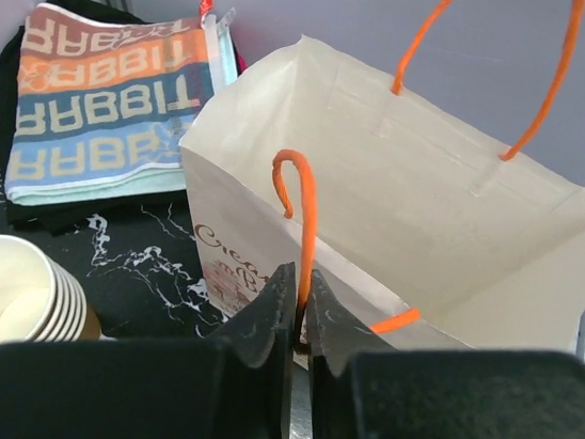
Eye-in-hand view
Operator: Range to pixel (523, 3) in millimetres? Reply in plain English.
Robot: Close to 376 millimetres.
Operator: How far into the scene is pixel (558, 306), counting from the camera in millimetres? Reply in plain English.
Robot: Estimated at 216 millimetres.
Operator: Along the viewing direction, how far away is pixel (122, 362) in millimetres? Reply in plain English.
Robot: Roughly 34 millimetres.
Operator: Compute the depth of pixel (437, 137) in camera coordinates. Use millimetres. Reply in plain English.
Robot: Maybe 254 millimetres.
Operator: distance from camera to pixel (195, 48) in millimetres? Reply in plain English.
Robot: Depth: 496 millimetres.
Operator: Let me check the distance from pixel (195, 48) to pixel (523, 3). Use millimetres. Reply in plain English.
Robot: ~349 millimetres
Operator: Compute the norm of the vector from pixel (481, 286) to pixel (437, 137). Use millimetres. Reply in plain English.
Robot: Roughly 142 millimetres.
